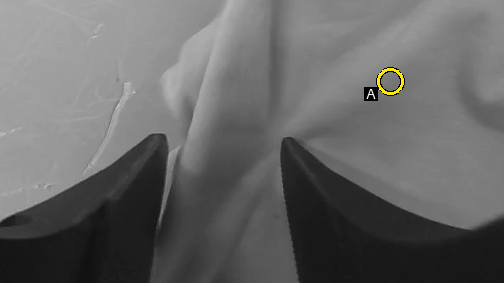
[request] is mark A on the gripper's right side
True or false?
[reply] true
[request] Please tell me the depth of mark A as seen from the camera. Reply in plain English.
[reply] I'd estimate 17.3 cm.
